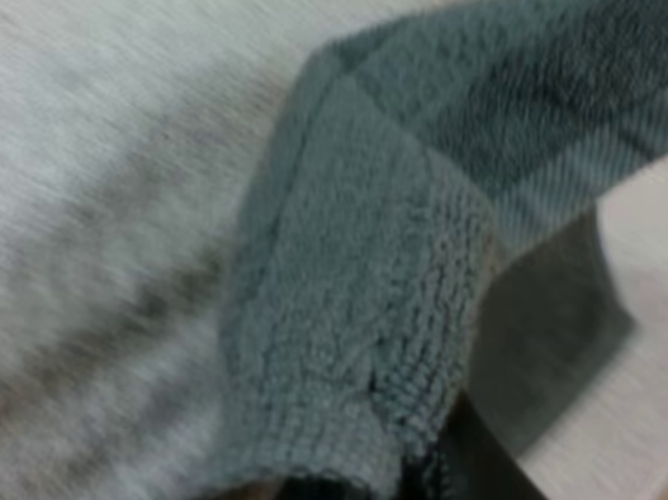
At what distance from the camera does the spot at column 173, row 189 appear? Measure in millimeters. 281
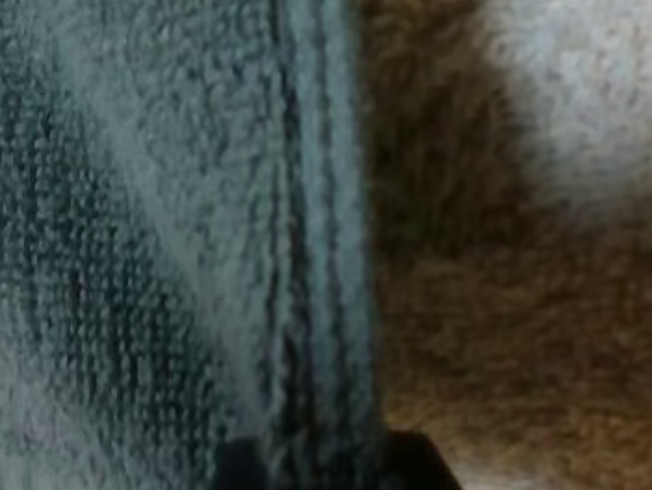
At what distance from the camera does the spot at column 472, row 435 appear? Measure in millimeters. 144
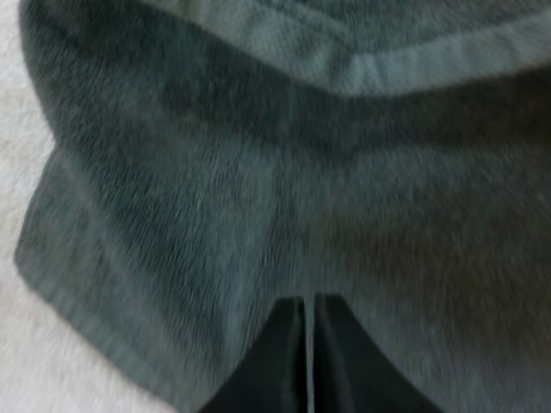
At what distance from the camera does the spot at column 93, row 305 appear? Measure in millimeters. 293
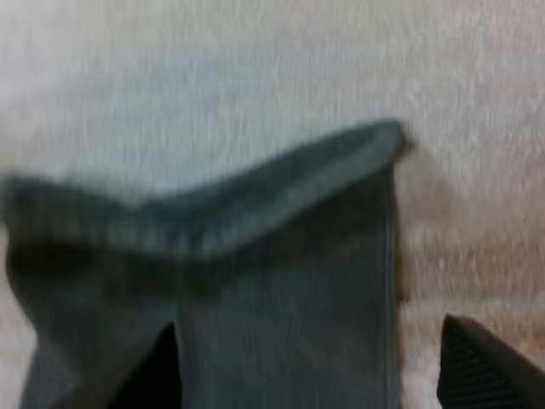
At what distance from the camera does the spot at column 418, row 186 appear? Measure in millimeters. 291
